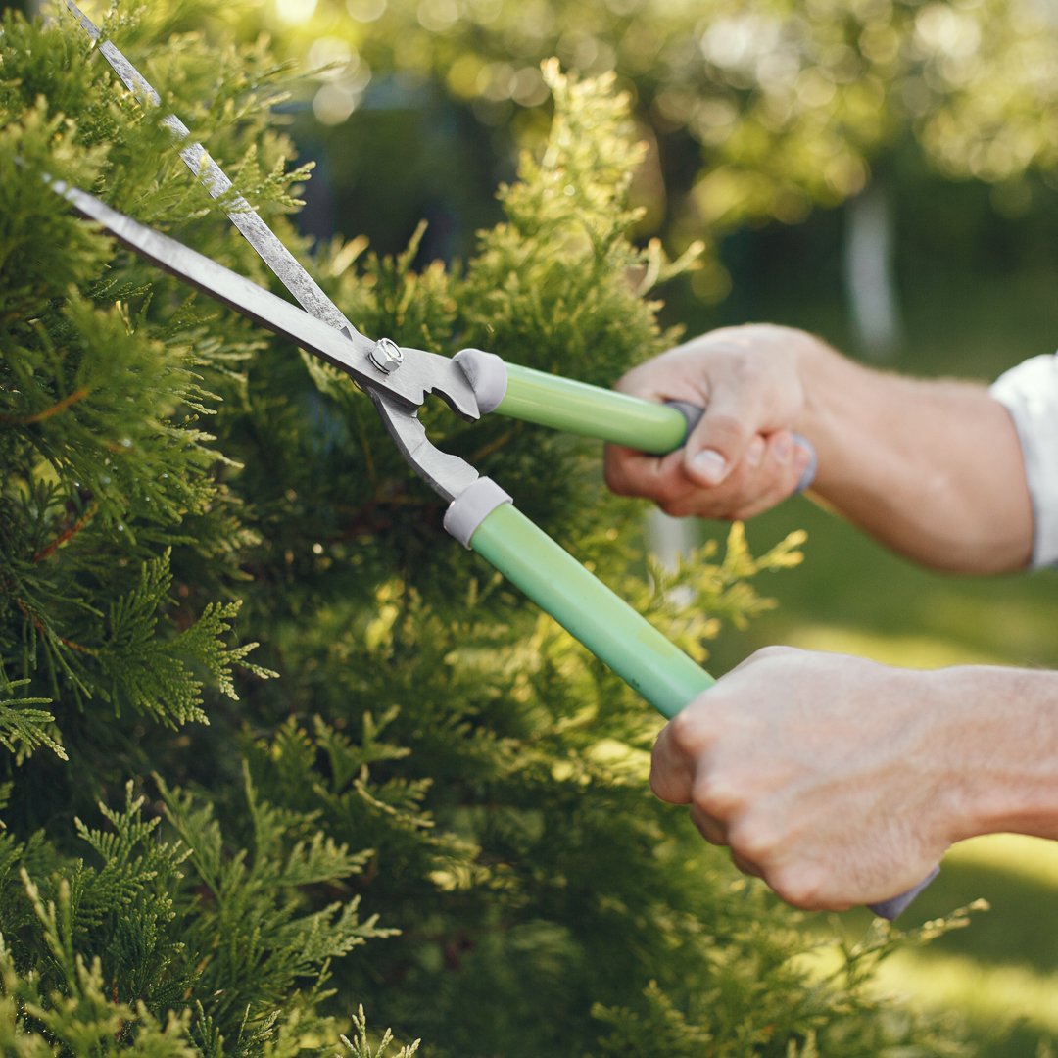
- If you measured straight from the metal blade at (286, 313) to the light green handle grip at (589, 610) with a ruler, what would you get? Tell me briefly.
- About 7.1 inches, straight-line.
